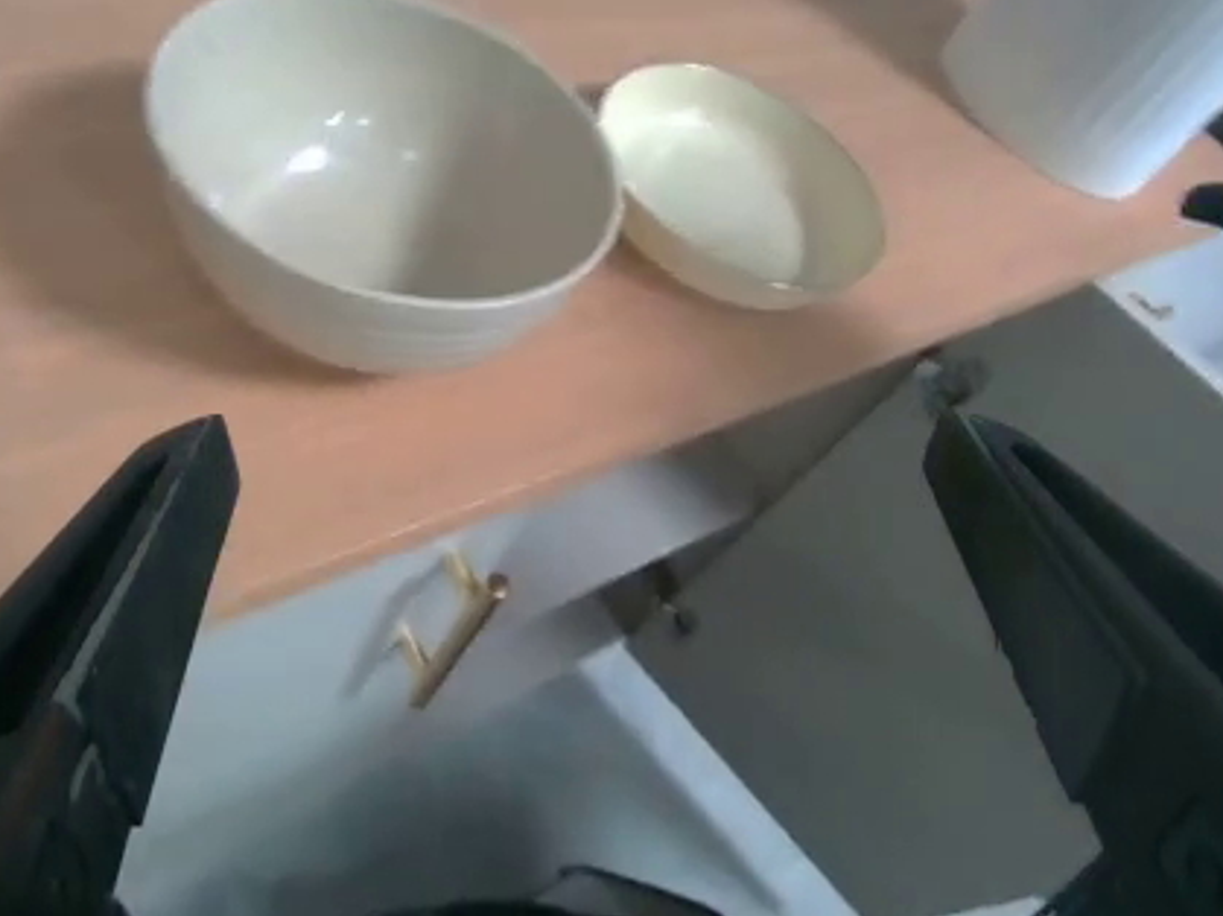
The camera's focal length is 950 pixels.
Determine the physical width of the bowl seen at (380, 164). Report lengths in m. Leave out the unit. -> 0.139
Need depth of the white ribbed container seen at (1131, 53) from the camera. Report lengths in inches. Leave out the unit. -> 19.6
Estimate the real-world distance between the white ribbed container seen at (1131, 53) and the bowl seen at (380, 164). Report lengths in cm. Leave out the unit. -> 41.8
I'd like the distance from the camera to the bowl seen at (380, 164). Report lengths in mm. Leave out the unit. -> 349
